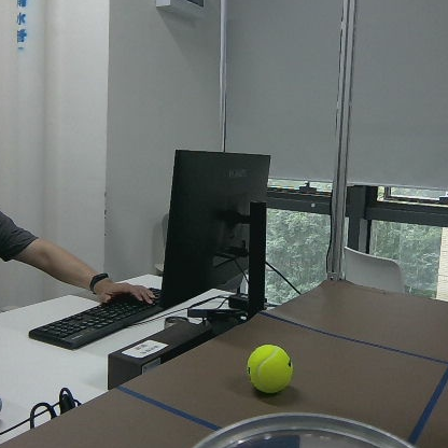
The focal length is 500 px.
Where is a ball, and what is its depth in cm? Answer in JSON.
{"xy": [269, 364], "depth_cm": 71.6}
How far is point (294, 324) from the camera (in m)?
1.018
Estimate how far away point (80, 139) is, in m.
2.322
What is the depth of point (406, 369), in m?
0.835
